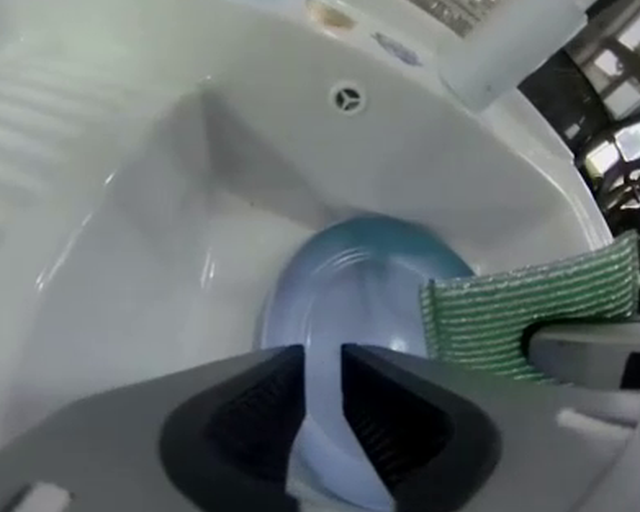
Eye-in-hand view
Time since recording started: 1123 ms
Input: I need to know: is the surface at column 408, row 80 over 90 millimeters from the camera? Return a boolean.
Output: True
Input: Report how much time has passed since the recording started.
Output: 1123 ms
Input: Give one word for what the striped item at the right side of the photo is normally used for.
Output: Scrubbing
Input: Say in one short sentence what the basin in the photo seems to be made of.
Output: It seems to be made of glossy white ceramic.
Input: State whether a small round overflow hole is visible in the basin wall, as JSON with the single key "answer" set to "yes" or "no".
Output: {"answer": "yes"}
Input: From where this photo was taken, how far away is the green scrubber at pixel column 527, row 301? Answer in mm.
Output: 97 millimeters
